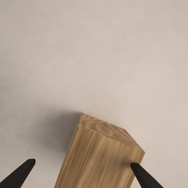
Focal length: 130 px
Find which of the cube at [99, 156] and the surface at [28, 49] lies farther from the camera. The surface at [28, 49]
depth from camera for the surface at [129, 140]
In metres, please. 0.125 m
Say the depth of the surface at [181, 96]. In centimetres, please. 17.1 cm
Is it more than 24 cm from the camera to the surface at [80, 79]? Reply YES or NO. NO
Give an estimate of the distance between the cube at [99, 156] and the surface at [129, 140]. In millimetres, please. 35 mm
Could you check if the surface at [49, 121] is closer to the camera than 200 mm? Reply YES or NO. YES
